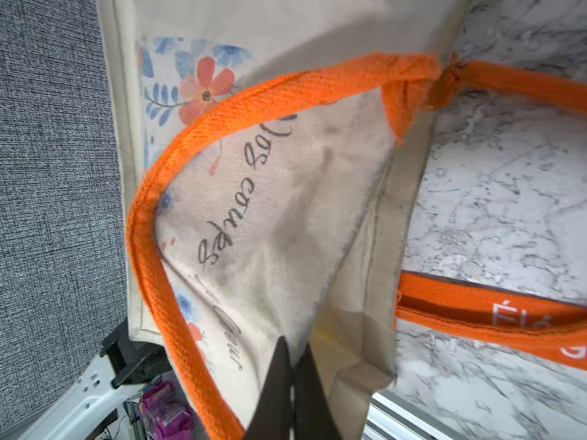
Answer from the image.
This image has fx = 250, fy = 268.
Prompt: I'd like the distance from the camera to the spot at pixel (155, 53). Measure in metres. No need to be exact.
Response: 0.15 m

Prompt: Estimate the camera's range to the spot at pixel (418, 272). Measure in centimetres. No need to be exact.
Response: 22 cm

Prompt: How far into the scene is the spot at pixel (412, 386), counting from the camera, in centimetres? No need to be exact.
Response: 24 cm

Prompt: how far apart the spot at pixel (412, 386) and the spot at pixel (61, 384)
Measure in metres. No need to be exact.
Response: 0.76 m

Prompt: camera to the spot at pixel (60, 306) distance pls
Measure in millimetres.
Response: 546 mm

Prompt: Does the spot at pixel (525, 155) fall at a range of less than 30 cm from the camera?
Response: Yes

